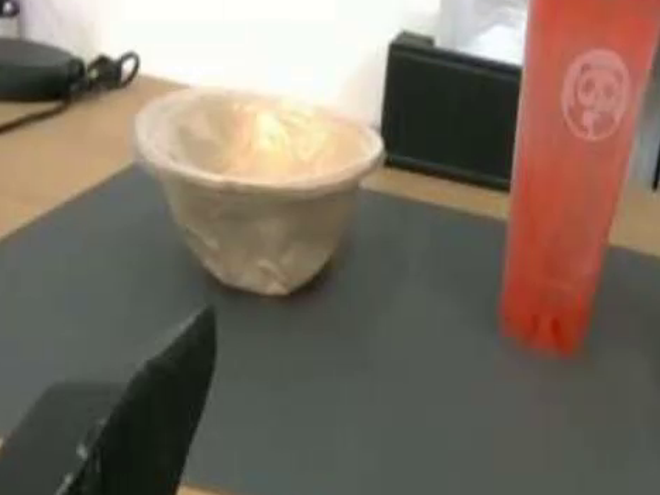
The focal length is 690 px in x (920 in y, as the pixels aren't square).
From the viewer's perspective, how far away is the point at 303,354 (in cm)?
38.2

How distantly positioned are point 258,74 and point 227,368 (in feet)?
1.91

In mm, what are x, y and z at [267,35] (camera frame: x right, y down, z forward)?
(-74, -195, 892)

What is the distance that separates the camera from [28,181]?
22.10 inches

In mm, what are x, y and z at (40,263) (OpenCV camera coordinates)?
(-174, 8, 440)

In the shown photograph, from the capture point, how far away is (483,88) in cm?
68.8

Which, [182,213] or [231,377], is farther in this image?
[182,213]

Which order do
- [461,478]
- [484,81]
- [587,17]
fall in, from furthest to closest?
[484,81] > [587,17] > [461,478]

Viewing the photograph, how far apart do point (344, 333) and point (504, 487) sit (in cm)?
13.6

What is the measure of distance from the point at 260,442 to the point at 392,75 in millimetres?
444

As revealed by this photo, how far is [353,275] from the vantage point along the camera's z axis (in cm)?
48.0

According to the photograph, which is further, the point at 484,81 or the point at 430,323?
the point at 484,81

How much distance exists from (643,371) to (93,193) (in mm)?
409

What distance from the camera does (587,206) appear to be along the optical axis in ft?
1.25

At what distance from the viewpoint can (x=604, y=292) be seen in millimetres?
504

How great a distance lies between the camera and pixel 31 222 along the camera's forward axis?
487 mm

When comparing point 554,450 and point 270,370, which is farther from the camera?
point 270,370

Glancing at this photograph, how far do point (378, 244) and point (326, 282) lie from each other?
8.4 centimetres

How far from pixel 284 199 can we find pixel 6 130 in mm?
381

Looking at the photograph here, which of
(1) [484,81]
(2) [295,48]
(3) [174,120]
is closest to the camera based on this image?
(3) [174,120]

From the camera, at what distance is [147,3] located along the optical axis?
3.018 ft

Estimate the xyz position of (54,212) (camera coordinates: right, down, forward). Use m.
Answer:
(-0.189, -0.017, 0.506)

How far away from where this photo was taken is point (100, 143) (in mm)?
667
